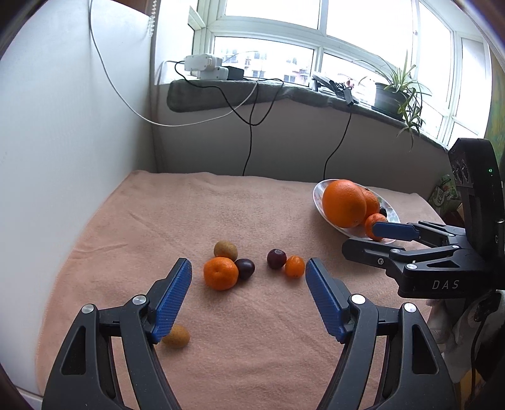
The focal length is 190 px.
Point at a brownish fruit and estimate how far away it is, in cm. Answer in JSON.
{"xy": [225, 250], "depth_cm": 22.3}
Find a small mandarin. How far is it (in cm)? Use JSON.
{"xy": [294, 266], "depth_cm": 21.5}
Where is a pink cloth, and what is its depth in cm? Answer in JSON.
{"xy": [196, 214], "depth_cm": 29.3}
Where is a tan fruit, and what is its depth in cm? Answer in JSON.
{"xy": [177, 336], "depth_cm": 13.5}
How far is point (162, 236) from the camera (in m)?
0.252
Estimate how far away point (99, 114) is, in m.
0.224
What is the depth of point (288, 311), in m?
0.183
